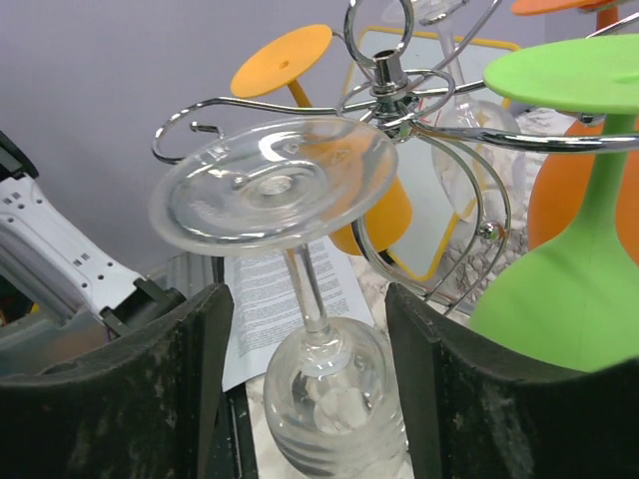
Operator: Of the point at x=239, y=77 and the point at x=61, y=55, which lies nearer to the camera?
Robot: The point at x=239, y=77.
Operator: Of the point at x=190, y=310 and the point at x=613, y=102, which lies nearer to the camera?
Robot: The point at x=613, y=102.
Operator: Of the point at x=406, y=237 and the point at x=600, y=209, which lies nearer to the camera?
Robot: The point at x=600, y=209.
